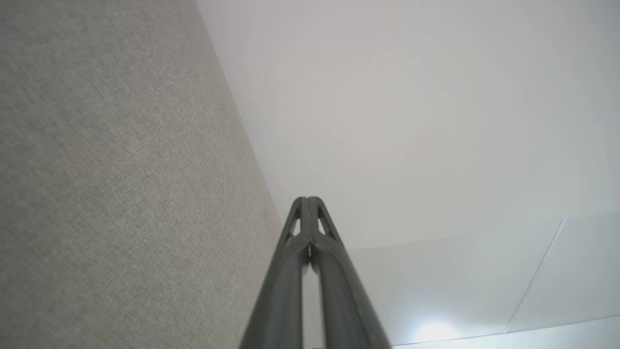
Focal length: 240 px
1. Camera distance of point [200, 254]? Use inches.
about 8.8 in
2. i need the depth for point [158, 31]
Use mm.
about 232 mm
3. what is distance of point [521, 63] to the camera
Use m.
about 0.426 m
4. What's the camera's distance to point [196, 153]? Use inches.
about 9.8 in
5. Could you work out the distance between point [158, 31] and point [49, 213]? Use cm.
about 19.4 cm
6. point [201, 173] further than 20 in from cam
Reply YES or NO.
NO
